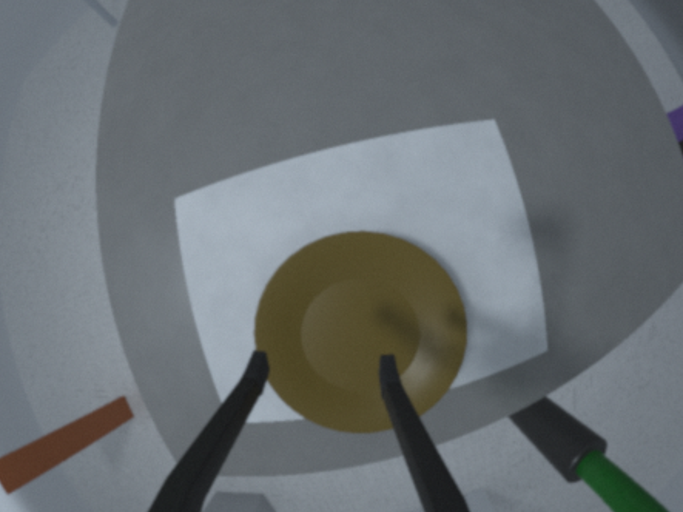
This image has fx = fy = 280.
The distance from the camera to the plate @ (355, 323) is 26.8 centimeters.
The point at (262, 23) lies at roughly 28.9 centimeters from the camera.
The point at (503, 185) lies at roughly 26.1 centimeters from the camera.
